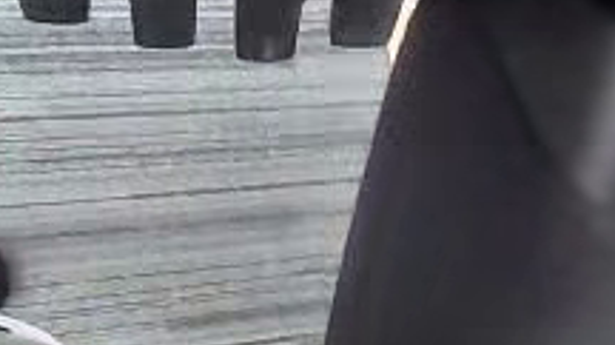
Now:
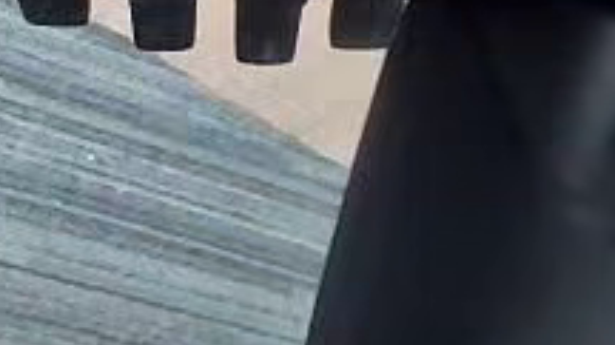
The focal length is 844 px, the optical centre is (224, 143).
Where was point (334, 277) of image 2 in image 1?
on the gripper
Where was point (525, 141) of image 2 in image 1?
on the gripper
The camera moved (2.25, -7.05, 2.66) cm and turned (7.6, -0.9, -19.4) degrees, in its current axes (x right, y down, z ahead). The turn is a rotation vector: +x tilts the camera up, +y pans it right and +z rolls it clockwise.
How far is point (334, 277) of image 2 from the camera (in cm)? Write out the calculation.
Same point in image 1: it moves with the camera, so can't triangulate
Estimated depth ≈ 6.9 cm
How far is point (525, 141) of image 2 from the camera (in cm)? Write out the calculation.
Same point in image 1: it moves with the camera, so can't triangulate
Estimated depth ≈ 4.6 cm
